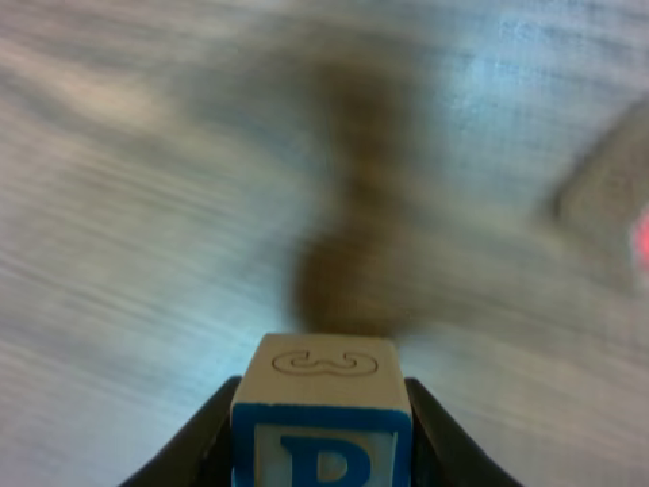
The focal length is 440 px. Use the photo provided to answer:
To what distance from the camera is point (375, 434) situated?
0.073m

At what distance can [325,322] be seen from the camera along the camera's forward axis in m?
0.113

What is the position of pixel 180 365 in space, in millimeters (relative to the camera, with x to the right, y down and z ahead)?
(-40, 34, 121)

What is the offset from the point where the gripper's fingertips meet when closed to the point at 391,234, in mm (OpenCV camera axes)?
(17, -37, 9)

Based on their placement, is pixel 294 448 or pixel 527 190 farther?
pixel 527 190

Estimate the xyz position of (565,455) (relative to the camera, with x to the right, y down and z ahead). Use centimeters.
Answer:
(6.4, 5.6, 11.6)

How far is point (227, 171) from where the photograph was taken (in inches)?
4.11

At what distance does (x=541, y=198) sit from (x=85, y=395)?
0.134m

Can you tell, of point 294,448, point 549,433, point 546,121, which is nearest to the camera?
point 294,448

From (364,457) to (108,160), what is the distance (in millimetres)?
89

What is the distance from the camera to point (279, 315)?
0.373 ft

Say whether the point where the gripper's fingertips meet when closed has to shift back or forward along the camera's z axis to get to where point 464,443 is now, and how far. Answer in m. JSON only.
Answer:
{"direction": "back", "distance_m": 0.030}

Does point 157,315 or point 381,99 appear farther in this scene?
point 157,315

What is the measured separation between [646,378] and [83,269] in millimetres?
146

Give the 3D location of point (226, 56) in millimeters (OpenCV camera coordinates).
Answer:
(-22, -42, 97)

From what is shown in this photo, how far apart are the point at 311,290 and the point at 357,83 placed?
50mm

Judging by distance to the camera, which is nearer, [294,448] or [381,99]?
[294,448]

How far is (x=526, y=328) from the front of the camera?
107mm

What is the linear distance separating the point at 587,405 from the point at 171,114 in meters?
0.125

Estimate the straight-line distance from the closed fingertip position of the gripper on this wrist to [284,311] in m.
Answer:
0.026

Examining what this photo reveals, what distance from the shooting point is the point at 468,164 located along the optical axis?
98mm

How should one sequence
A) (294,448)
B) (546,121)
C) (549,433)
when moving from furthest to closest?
(549,433) > (546,121) > (294,448)

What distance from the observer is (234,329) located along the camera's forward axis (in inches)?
4.57

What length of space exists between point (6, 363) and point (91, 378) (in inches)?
1.06

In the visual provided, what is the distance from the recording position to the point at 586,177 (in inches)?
3.77

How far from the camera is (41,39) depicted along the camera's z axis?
100mm

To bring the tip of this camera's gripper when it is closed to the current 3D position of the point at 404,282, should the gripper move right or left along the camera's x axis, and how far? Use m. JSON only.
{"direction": "right", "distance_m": 0.021}
